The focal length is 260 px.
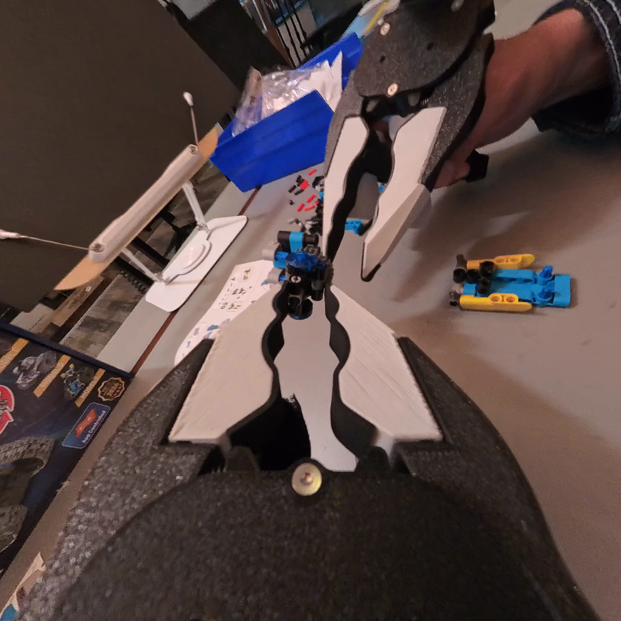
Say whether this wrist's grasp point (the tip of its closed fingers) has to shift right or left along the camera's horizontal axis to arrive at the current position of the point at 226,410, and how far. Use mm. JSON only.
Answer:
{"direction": "left", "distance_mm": 22}

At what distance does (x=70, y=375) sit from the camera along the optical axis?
314 mm

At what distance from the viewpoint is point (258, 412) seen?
0.068 metres

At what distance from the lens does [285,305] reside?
5.17 inches

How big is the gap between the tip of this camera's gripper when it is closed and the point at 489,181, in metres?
0.223

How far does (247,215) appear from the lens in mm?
505

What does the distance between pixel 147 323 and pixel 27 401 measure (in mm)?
190

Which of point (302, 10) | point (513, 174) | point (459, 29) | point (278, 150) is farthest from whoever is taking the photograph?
point (302, 10)

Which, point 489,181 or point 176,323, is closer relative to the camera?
point 489,181

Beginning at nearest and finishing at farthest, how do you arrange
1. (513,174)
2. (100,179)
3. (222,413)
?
(222,413) → (513,174) → (100,179)

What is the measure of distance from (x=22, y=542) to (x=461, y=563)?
0.475 m

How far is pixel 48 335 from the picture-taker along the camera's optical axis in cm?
294.0

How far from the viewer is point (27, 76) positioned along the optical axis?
305 mm

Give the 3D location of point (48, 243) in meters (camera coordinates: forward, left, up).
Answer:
(0.310, 0.312, 0.080)

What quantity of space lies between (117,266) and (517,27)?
6.488 feet

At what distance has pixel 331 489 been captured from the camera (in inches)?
1.98

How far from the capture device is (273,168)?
1.672 feet

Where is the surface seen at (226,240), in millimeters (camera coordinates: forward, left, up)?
(477, 154, 128)

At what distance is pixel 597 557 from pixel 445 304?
0.143 meters

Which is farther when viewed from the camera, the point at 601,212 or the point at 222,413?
the point at 601,212

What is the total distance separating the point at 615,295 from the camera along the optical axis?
6.03 inches

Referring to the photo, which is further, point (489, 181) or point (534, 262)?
point (489, 181)

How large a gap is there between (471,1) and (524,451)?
9.14 inches

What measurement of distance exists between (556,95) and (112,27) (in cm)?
51.7

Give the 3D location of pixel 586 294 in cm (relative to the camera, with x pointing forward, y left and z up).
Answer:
(16.0, -17.0, 1.0)

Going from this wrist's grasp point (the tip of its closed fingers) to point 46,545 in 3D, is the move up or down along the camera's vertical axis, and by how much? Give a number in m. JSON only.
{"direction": "down", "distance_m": 0.259}

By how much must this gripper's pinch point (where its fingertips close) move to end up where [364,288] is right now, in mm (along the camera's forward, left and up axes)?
(100, -53, 7)
